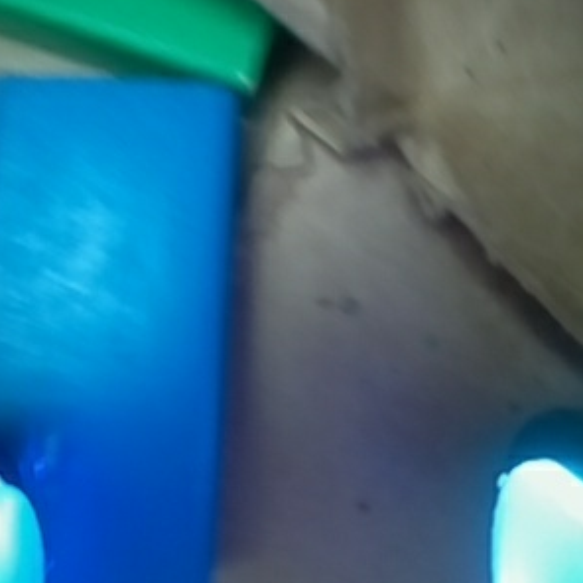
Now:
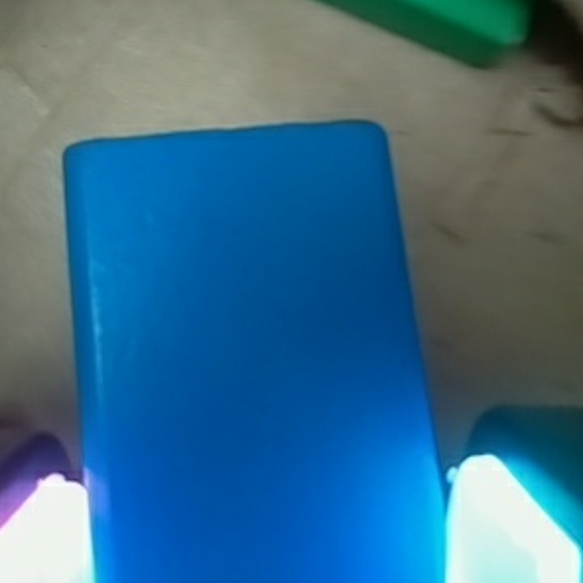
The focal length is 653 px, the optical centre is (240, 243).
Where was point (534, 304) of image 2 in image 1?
[318, 390]
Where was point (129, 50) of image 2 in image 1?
out of view
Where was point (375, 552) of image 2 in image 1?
out of view
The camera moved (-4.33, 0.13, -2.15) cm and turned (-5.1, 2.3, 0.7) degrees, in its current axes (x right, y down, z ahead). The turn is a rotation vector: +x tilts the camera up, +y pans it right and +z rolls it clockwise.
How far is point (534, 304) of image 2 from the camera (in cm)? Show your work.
Same point in image 1: (318, 390)
Lens distortion: small
Corrected for the turn = (318, 390) rotated by (5.1, -2.3, -0.7) degrees = (292, 329)
Parallax in x = 292 - 534 = -242 px
Pixels from centre = 292 - 240 = 52 px
Depth = (focal length * move right - pixels from centre * move ahead) / parallax = (653 * (-4.33) - 52 * (-2.15)) / (-242) = (-2827.49 - (-111.8)) / (-242) = -2715.69 / (-242) = 11.2 cm
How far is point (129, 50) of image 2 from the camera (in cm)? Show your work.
Same point in image 1: out of view, so can't triangulate
Estimated depth ≈ 10.4 cm
